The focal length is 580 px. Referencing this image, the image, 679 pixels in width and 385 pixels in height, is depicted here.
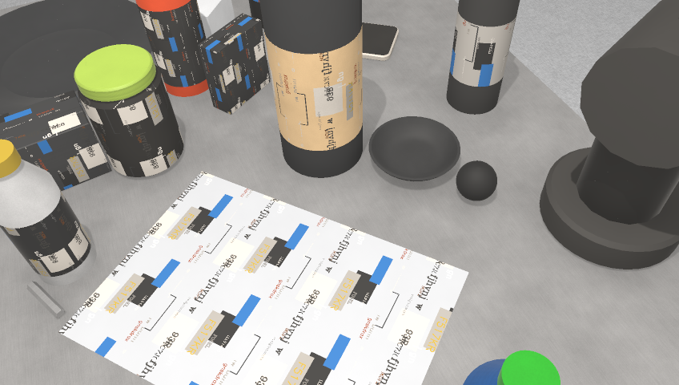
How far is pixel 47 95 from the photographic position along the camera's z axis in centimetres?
70.6

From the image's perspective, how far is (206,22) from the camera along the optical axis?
0.716 meters

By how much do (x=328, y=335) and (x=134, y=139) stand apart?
27.1 centimetres

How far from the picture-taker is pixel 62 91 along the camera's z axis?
71.0 centimetres

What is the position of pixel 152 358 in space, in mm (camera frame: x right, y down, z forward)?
(-155, 138, 476)

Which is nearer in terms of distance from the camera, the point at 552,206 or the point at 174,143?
the point at 552,206

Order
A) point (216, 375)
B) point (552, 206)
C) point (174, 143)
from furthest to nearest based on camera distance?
point (174, 143) → point (552, 206) → point (216, 375)

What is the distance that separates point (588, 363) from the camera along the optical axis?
461mm

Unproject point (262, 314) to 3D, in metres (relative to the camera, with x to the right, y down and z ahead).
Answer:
(-0.067, 0.106, 0.500)

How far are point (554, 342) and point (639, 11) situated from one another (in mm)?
2151

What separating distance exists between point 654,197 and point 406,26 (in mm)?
418

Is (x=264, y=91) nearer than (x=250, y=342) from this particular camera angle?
No

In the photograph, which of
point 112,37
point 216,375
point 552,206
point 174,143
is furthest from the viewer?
point 112,37

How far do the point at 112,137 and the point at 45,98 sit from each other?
0.202 meters

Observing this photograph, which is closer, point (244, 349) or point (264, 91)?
point (244, 349)

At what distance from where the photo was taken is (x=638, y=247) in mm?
492

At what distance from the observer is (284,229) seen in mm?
560

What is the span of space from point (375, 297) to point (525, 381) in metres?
0.217

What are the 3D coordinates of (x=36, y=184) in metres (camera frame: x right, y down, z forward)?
(-0.241, -0.007, 0.458)

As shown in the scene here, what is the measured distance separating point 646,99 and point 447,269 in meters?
0.216

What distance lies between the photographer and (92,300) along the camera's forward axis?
51.5cm

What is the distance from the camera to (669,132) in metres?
0.404

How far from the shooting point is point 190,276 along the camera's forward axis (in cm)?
52.9
